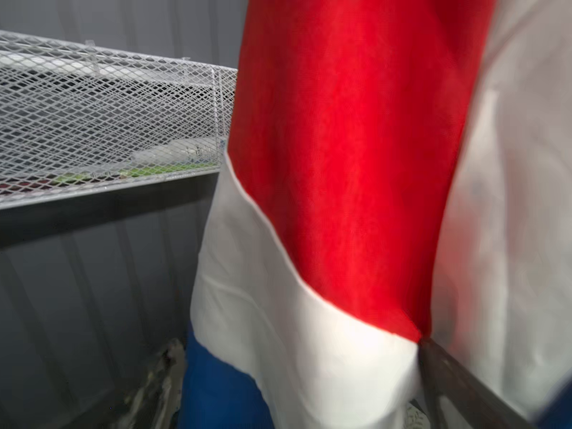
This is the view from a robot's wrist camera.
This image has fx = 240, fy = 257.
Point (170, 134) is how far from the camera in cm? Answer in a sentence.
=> As far as I can tell, point (170, 134) is 28.6 centimeters from the camera.
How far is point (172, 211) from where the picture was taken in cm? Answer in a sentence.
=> The distance between the camera and point (172, 211) comes out to 40.3 centimeters.
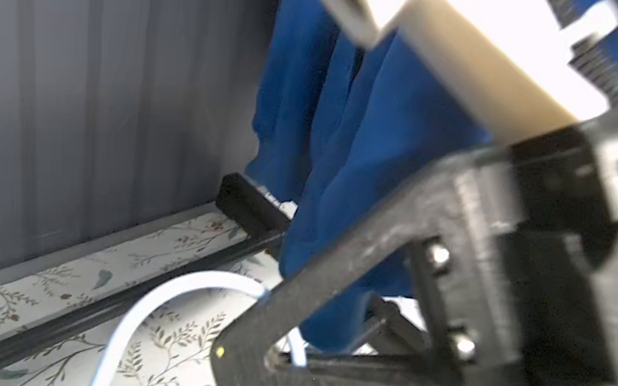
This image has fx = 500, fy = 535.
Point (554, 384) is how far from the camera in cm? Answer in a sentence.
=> As far as I can tell, point (554, 384) is 10.6 centimeters from the camera.
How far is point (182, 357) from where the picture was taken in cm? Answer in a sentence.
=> The distance between the camera and point (182, 357) comes out to 47.4 centimeters.
